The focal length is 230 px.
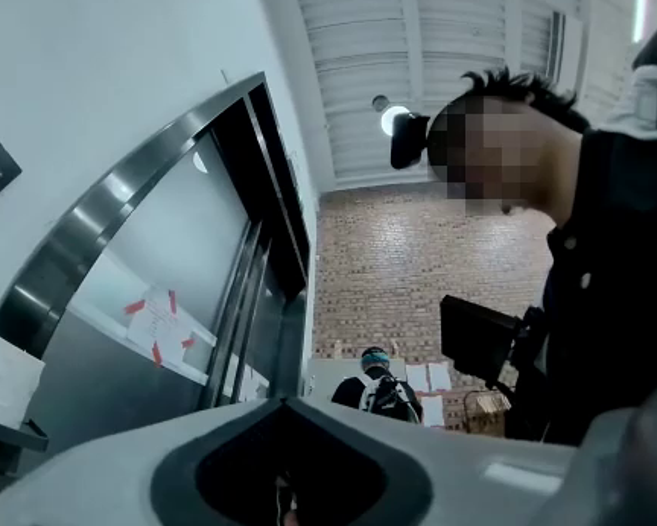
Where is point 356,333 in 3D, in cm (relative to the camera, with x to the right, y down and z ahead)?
(36.0, 85.9, 274.3)

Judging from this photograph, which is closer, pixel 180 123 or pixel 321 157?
pixel 180 123

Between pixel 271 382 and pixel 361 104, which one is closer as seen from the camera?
pixel 271 382

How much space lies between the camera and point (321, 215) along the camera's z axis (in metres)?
4.78

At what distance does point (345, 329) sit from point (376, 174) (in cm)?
420.1

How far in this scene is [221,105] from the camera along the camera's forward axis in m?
0.88

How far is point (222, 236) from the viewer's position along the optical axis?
1257 millimetres

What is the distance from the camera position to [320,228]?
4.42m

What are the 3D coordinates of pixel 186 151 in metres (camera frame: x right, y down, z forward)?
(-0.650, -0.558, 0.922)

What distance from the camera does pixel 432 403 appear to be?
2057 millimetres

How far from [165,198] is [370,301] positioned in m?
2.73

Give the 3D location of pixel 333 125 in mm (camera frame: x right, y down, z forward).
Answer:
(187, -2961, 4683)

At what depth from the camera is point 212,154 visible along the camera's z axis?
1.21 meters

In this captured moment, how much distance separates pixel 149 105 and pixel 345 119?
4947 mm

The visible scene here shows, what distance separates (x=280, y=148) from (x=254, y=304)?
4.867 feet

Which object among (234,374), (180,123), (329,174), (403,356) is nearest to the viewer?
(180,123)

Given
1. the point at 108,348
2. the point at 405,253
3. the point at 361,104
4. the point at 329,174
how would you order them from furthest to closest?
the point at 329,174 > the point at 361,104 > the point at 405,253 > the point at 108,348

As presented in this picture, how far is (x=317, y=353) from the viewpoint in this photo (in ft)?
8.47

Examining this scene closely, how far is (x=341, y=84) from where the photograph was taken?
4.15 metres

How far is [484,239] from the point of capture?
3844 mm

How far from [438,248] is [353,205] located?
198.6 cm

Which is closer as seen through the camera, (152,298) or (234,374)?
(152,298)

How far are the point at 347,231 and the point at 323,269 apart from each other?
1057mm
